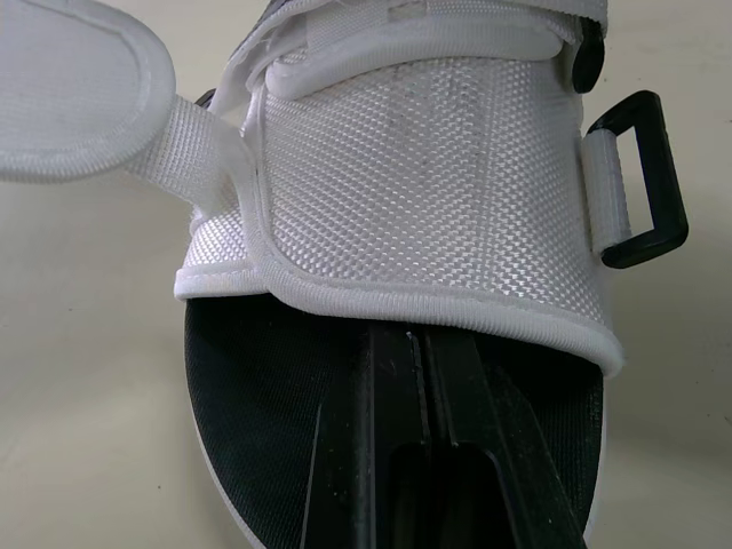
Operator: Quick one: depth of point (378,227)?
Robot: Approximately 8.5 centimeters.
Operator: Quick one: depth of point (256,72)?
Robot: Approximately 10.9 centimeters.
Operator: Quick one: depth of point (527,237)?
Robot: Approximately 8.2 centimeters.
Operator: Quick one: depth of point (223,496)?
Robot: Approximately 9.2 centimeters.
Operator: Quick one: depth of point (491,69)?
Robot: Approximately 9.1 centimeters.
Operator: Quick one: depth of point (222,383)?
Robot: Approximately 10.4 centimeters.
